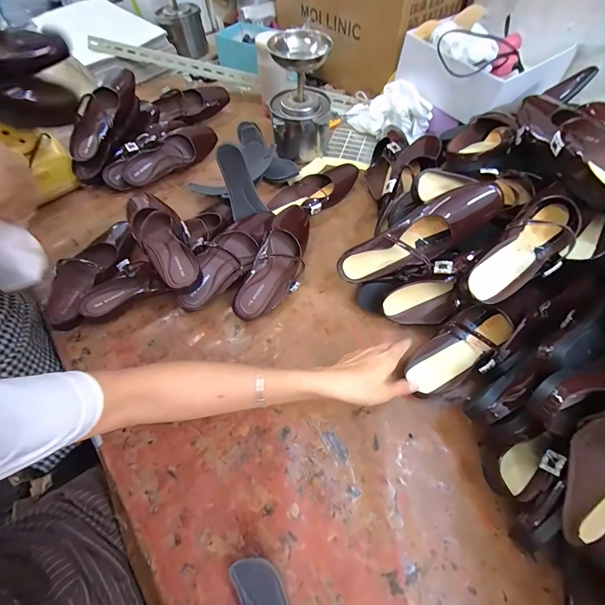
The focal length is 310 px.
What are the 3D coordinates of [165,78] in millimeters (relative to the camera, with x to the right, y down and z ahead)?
(-456, -746, 1020)

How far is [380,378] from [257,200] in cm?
42.7

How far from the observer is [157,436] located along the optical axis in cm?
43.9

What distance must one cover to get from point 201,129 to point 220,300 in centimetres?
51.1

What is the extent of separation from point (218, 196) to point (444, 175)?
1.505 feet

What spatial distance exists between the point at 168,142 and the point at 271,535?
0.81 metres

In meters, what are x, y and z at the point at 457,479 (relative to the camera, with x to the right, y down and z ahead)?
(0.200, 0.228, 0.395)

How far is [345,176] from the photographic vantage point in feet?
2.30

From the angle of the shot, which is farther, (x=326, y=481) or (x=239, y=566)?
(x=326, y=481)

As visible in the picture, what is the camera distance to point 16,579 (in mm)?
337

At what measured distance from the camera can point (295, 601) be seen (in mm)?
341

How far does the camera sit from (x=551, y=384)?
311 mm

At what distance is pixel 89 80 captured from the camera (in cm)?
96.2

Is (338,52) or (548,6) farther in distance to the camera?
(338,52)

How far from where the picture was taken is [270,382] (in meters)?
0.35

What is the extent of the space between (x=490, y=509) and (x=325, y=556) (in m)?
0.21

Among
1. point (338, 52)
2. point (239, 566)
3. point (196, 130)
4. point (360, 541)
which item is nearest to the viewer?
point (239, 566)

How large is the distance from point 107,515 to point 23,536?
0.09 metres

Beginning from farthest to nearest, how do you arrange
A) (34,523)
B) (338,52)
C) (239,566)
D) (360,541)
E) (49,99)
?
(338,52) > (49,99) > (34,523) > (360,541) > (239,566)

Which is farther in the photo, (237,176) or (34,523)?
(237,176)

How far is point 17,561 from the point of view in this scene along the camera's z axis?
0.35 m

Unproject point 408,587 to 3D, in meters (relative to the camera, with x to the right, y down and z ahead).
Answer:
(0.118, 0.316, 0.340)

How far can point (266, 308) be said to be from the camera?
0.53 metres
